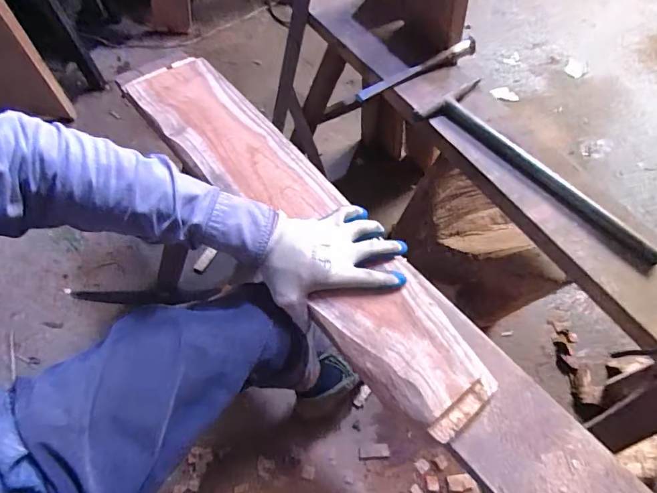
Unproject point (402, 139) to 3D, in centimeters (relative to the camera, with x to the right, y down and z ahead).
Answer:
(22.3, -32.4, 123.1)

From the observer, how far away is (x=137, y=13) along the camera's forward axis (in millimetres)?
1461

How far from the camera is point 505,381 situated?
0.480 metres

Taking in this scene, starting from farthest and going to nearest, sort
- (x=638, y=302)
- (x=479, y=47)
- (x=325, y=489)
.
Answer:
1. (x=479, y=47)
2. (x=325, y=489)
3. (x=638, y=302)

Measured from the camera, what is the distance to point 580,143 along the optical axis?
1.403 meters

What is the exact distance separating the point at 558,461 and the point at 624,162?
1.318 m

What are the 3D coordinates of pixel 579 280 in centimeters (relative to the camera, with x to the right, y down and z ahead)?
(36.3, 4.9, 58.7)

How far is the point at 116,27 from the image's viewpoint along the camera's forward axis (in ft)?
4.859

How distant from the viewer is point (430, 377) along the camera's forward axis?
1.442 feet

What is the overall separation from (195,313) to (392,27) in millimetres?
690

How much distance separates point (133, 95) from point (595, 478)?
2.534ft

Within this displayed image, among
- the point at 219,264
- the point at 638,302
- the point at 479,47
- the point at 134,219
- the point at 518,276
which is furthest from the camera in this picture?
the point at 479,47

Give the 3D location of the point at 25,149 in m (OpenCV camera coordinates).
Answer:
(-0.253, -0.081, 0.339)

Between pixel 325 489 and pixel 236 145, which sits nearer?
pixel 236 145

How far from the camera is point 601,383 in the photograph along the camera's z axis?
3.104 ft

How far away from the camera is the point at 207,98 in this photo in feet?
2.040

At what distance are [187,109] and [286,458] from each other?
0.687 metres

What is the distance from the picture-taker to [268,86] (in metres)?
1.364

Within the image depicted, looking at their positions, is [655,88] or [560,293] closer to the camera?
[560,293]

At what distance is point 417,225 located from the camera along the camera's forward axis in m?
0.856

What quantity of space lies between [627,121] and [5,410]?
190.2 centimetres

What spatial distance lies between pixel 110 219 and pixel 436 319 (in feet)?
1.203

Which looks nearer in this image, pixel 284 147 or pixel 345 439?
pixel 284 147
